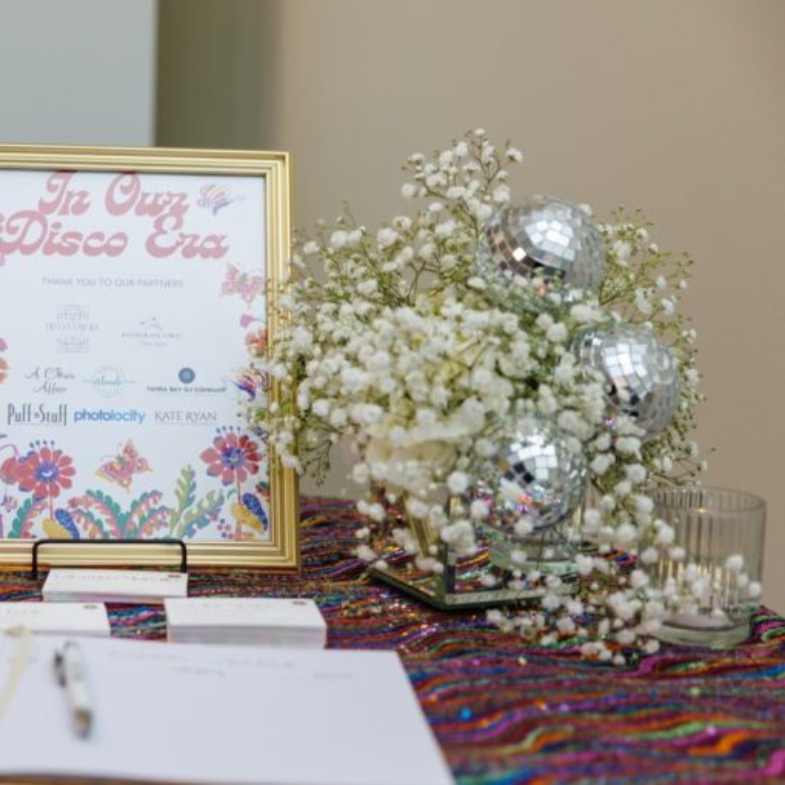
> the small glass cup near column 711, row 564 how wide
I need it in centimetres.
Around 6.0 centimetres across.
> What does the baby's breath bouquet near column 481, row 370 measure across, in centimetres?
About 22.9 centimetres across.
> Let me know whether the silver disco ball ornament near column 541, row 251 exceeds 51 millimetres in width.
Yes.
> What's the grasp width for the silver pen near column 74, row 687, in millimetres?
Probably around 13 millimetres.
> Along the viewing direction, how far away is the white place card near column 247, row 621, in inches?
The depth is 45.5 inches.
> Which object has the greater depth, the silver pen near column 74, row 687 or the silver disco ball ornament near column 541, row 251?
I'd go with the silver disco ball ornament.
